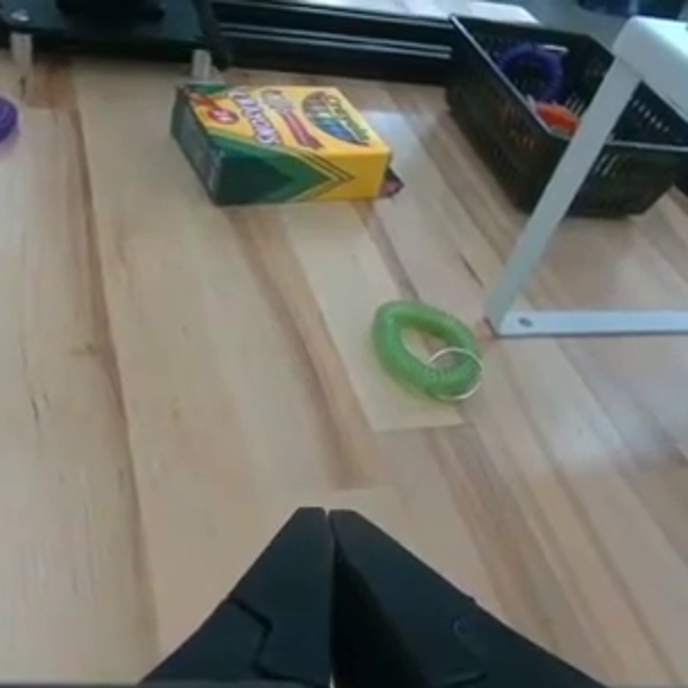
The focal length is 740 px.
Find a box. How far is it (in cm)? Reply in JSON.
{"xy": [281, 143], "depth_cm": 36.5}
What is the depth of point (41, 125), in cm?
38.6
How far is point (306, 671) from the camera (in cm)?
6.2
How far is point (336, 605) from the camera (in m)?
0.084
